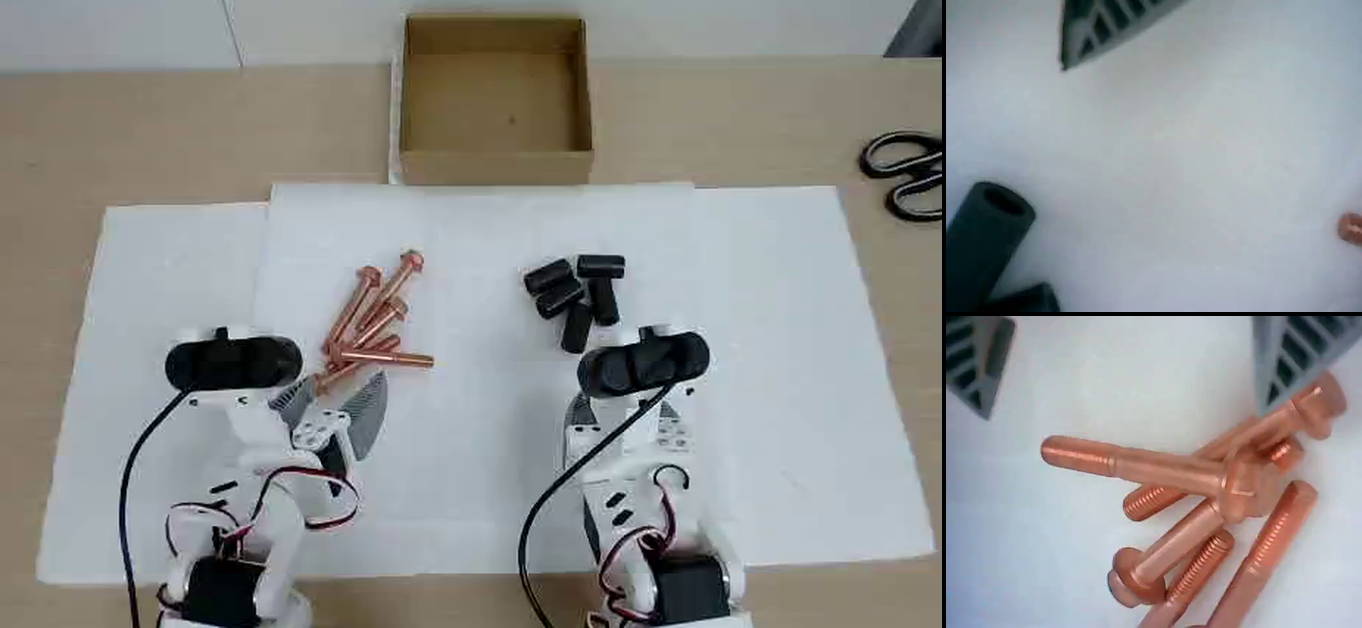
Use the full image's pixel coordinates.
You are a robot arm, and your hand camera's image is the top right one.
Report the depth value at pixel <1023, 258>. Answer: About 168 mm.
